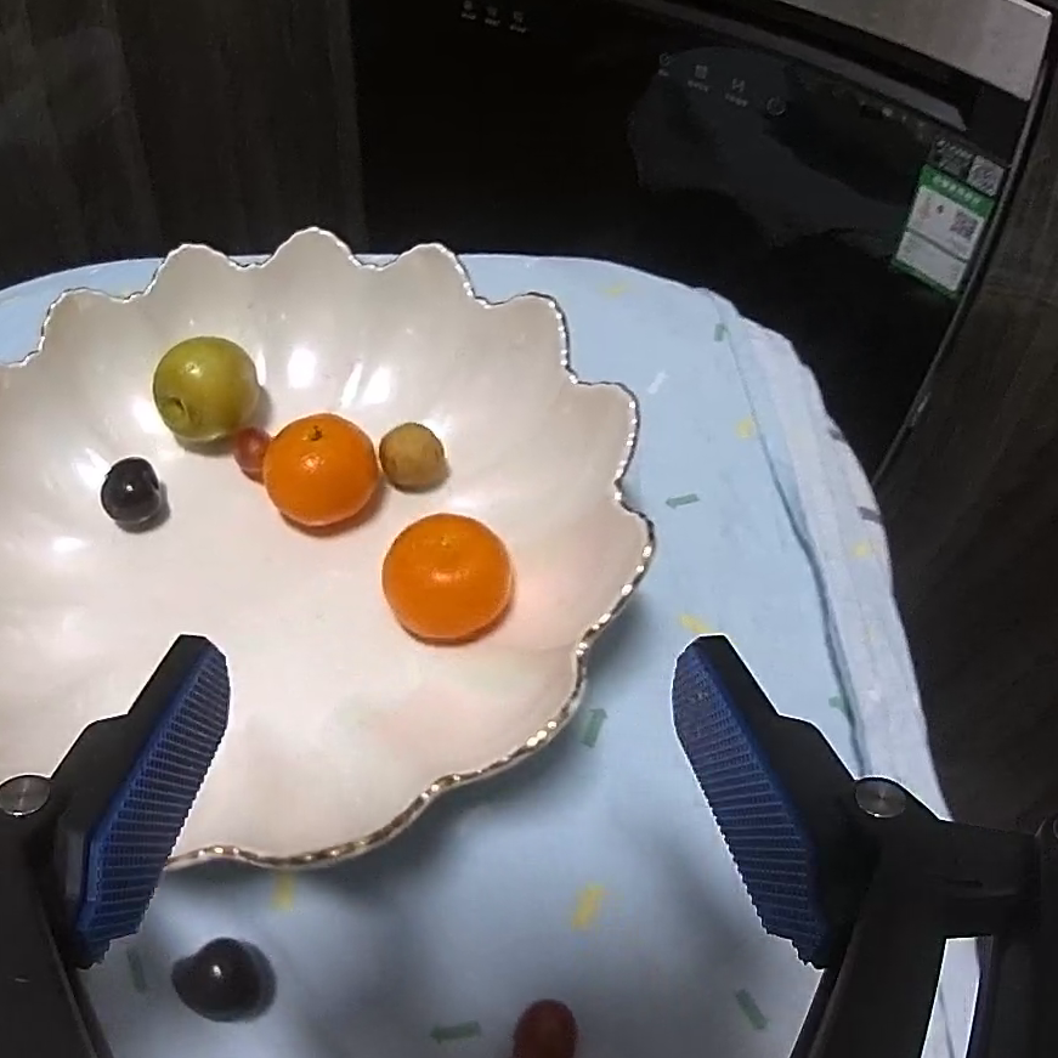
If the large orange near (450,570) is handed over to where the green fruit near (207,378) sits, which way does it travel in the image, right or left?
Left
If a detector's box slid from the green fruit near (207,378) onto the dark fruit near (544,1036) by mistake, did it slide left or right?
Right
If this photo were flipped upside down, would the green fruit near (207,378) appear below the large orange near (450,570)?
Yes
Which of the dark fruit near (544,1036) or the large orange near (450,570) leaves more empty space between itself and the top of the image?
The dark fruit
